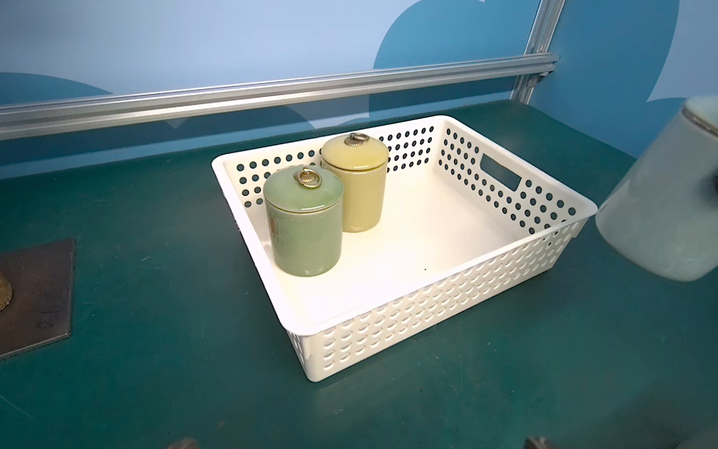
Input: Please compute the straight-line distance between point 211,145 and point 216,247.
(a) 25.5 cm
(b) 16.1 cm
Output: a
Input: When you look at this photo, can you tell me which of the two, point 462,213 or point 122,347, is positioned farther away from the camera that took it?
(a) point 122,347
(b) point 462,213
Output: b
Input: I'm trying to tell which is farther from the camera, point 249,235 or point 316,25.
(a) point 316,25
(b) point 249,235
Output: a
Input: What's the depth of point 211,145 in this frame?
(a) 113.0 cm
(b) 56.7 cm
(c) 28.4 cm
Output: b
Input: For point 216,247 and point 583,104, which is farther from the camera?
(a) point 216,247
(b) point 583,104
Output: b
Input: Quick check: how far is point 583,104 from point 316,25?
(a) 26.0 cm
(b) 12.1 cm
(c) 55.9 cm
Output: c
